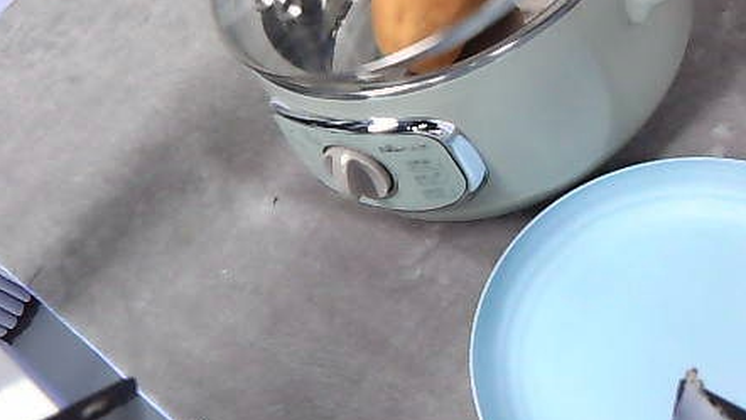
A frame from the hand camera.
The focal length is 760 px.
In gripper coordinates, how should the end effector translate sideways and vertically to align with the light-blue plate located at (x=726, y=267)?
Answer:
right: 158 mm, down: 73 mm
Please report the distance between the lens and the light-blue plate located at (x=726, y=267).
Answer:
roughly 382 mm
